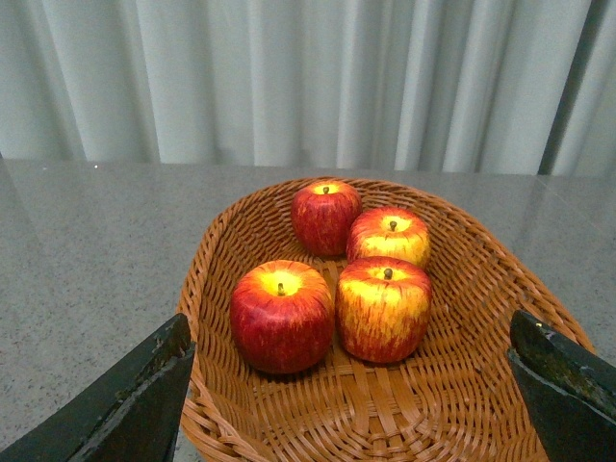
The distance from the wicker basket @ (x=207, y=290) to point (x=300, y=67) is 466 millimeters.
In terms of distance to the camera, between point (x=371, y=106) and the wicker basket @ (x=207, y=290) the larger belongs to point (x=371, y=106).
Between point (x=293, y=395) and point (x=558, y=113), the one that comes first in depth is point (x=293, y=395).
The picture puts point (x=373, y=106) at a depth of 630 millimeters.
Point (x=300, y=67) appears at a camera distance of 613 millimeters.
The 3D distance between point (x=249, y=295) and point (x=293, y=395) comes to 71 millimeters.
